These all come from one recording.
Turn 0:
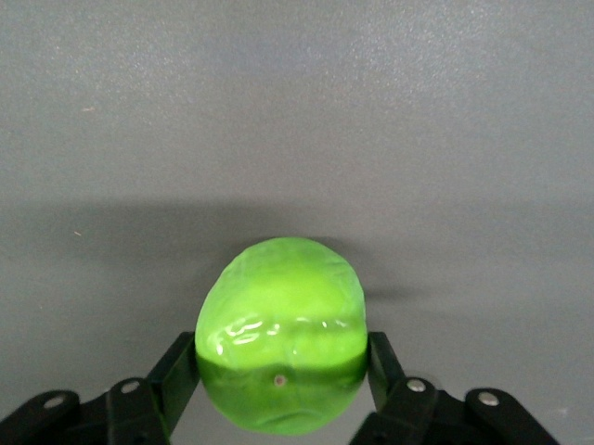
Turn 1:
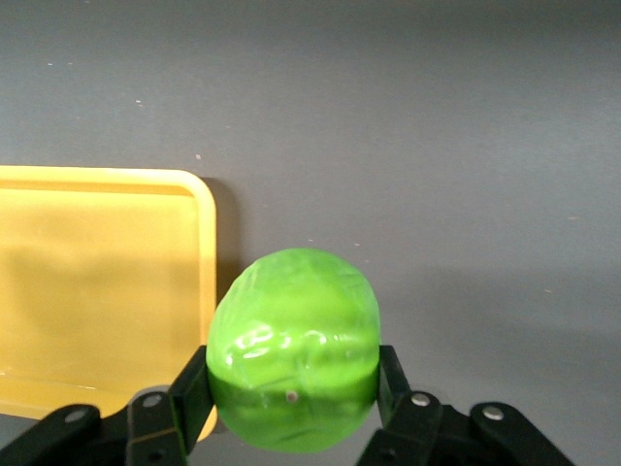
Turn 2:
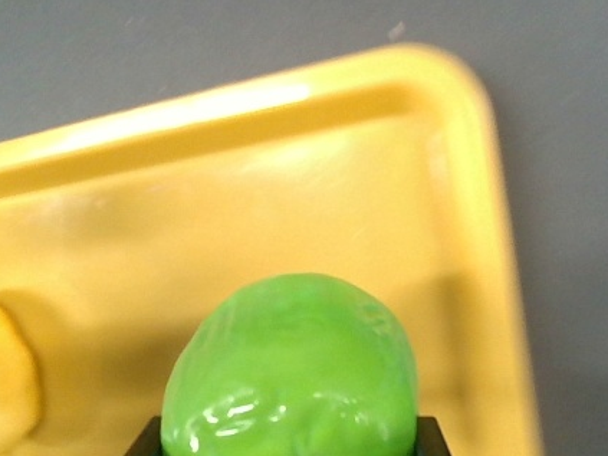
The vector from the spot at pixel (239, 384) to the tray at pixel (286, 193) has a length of 14 cm.
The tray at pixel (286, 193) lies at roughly 27 cm from the camera.
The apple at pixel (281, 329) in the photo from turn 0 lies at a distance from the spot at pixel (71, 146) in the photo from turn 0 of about 14 cm.
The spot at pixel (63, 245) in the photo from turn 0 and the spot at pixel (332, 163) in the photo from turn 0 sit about 14 cm from each other.
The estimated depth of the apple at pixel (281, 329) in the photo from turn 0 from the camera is 12 cm.
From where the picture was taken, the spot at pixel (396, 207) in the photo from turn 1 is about 33 cm away.
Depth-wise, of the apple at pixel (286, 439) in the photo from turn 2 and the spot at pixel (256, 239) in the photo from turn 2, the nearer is the apple at pixel (286, 439) in the photo from turn 2.
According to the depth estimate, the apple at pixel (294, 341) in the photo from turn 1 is 14 cm from the camera.
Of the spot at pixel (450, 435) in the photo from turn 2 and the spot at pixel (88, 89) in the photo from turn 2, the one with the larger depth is the spot at pixel (88, 89) in the photo from turn 2.
